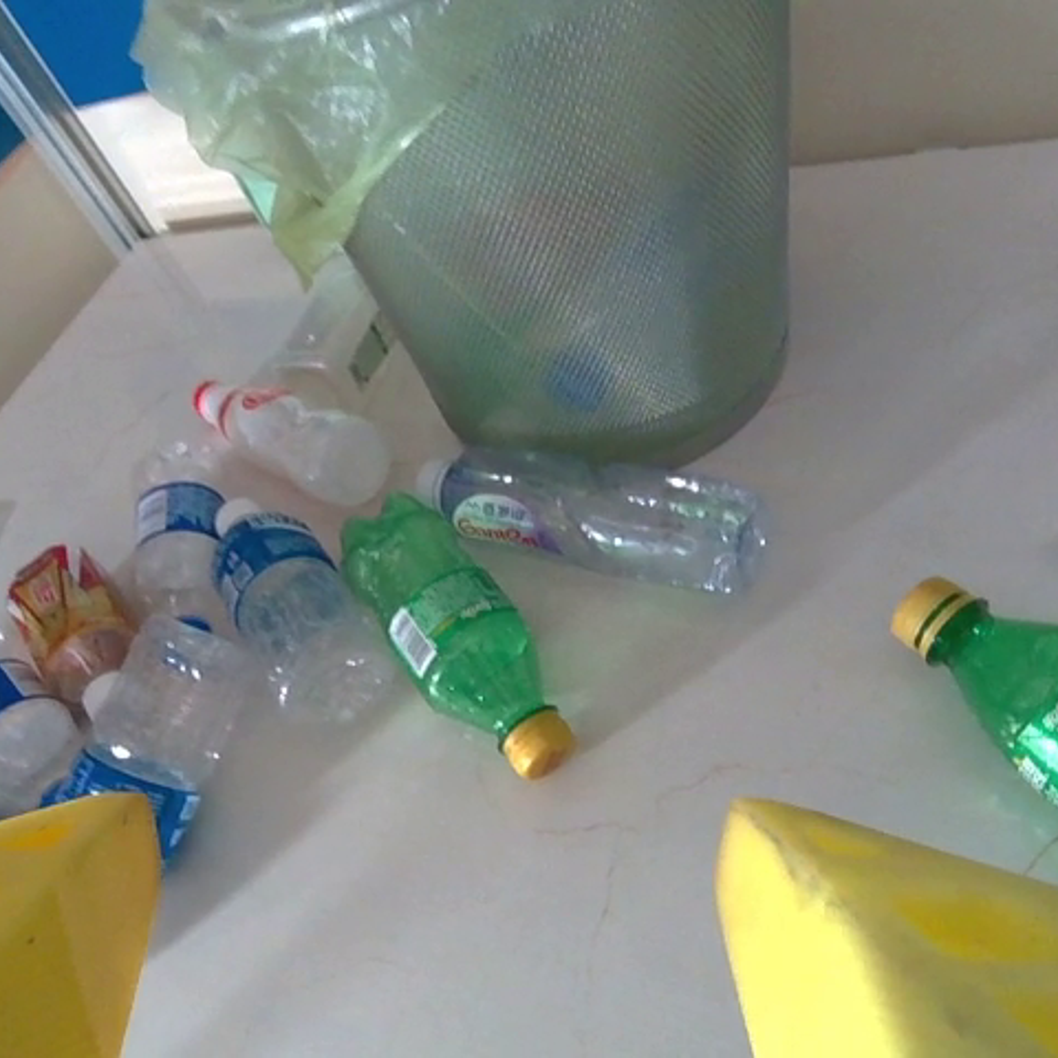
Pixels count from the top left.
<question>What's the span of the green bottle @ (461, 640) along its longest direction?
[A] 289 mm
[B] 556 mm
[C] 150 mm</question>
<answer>C</answer>
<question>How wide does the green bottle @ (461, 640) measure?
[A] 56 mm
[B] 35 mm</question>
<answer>A</answer>
